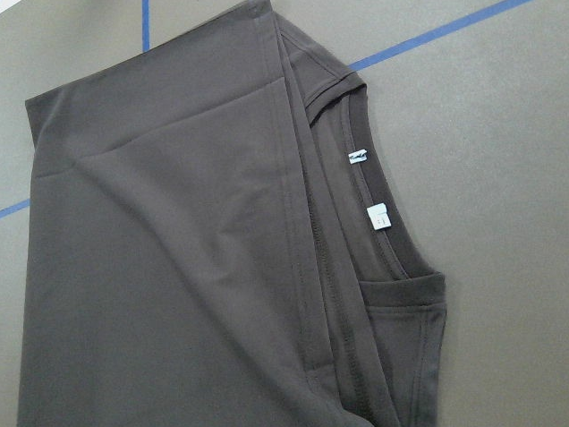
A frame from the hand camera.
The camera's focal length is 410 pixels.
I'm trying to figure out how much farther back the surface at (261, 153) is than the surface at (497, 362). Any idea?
About 4.8 inches
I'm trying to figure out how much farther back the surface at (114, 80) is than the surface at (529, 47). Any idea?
About 7.2 inches
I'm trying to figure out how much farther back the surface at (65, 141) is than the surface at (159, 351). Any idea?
About 5.8 inches
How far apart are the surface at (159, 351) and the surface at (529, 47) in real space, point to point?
About 14.4 inches
